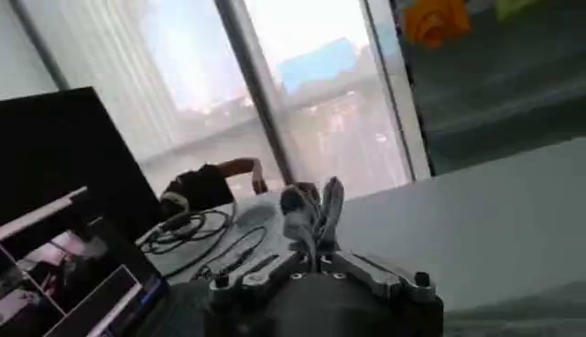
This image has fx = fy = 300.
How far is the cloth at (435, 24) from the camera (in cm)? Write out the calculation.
Actual size ~ 19.2 cm
Opposite edges: (406, 24), (469, 24)
Size in the image = 469 - 406 = 63 px
Distance from the camera = focal length * actual size / size in the image = 300 * 19.2 / 63 = 91.4 cm
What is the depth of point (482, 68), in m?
1.33
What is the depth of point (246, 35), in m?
1.69
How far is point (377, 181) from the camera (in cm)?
180.0
